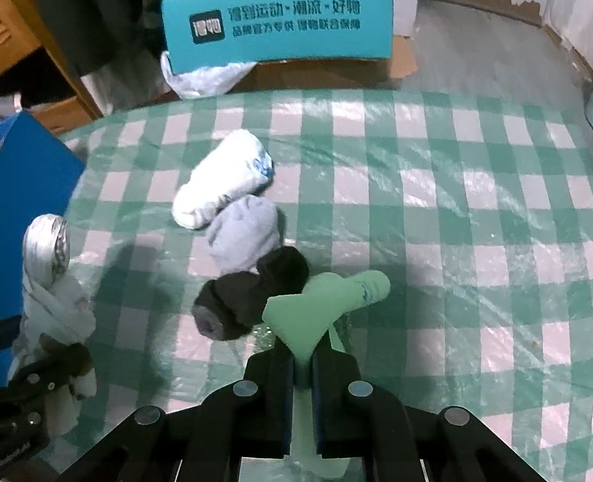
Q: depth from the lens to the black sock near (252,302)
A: about 19.9 cm
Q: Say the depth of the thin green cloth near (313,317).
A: about 10.9 cm
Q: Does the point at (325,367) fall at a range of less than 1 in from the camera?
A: no
